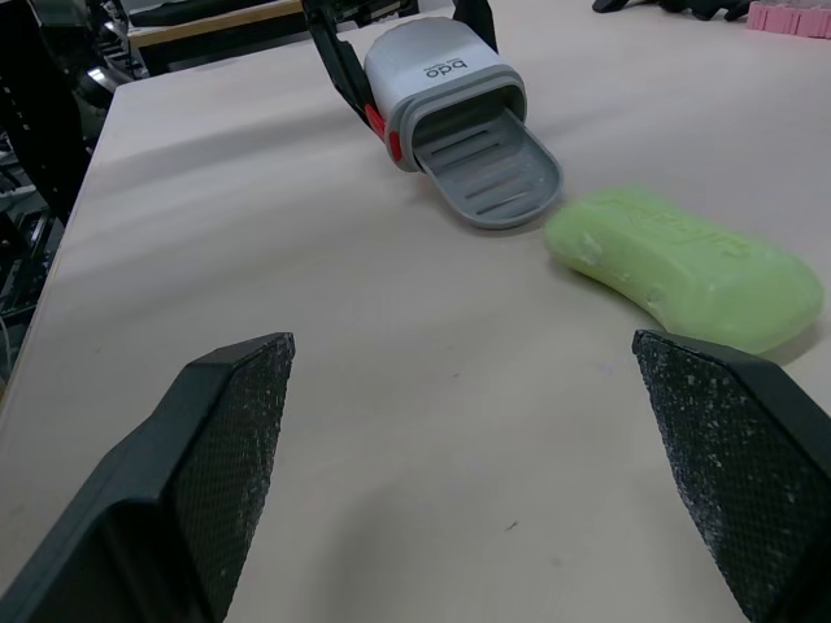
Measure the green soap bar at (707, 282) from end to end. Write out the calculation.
Physical size: about 8.4 cm
Edge pixels: (555, 216), (806, 325)
Size in pixels = sqrt((806 - 555)^2 + (325 - 216)^2) = 274 px
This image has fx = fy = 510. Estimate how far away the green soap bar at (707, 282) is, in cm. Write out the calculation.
Distance = focal length * physical size / size in pixels = 510 * 8.4 / 274 = 15.6 cm
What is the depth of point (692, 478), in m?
0.084
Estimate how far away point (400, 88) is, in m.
0.231
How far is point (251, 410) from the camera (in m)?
0.080
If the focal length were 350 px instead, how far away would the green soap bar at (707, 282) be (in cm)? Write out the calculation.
Distance = focal length * physical size / size in pixels = 350 * 8.4 / 274 = 10.7 cm
